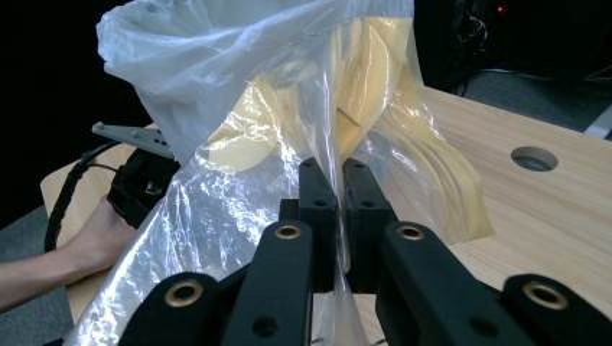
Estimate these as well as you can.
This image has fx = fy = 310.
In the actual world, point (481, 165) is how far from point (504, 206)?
My estimate is 7.0 cm.
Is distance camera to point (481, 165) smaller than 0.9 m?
yes
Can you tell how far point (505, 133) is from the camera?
43.6 cm.
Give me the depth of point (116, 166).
Looks like 51.2 cm.
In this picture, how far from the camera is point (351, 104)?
It's about 14.3 cm away.
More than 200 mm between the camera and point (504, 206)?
yes
